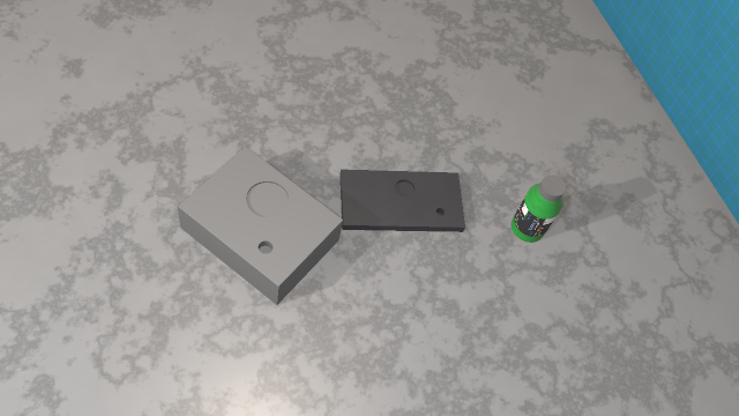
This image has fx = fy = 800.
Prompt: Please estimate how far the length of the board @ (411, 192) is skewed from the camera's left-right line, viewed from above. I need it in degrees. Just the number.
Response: 3

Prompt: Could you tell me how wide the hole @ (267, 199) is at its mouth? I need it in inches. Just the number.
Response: 2.0

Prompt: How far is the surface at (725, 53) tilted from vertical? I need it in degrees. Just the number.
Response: 0

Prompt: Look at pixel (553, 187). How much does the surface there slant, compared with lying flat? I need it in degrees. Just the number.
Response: 1

